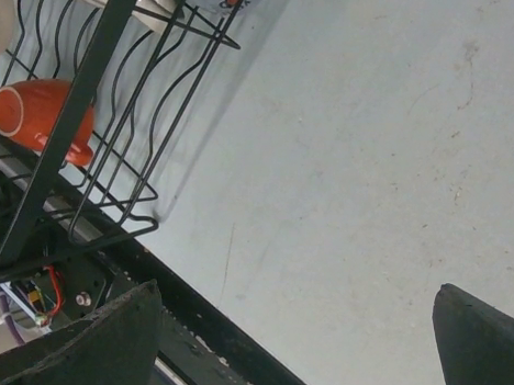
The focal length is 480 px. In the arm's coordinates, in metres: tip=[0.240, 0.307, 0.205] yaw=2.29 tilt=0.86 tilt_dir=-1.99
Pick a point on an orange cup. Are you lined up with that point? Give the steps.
Orange cup: pixel (28, 100)
Spot straight below the gripper: (421, 228)
Offset right in the picture ≈ -0.285 m
Offset up in the picture ≈ 0.091 m
Picture right, in the arm's axes = (cos(yaw), sin(yaw)) = (cos(2.29), sin(2.29)) = (-0.659, 0.752)
Picture up, in the arm's axes = (-sin(yaw), cos(yaw)) = (-0.752, -0.659)
Move = offset right × picture right + offset up × picture up = -0.285 × (-0.659, 0.752) + 0.091 × (-0.752, -0.659) = (0.119, -0.274) m
Goal = tip + move = (0.240, 0.307) + (0.119, -0.274) = (0.359, 0.033) m
Length of the move = √(0.119² + (-0.274)²) = 0.299 m
Lined up (within 0.02 m)? 0.299 ≥ 0.02, so no
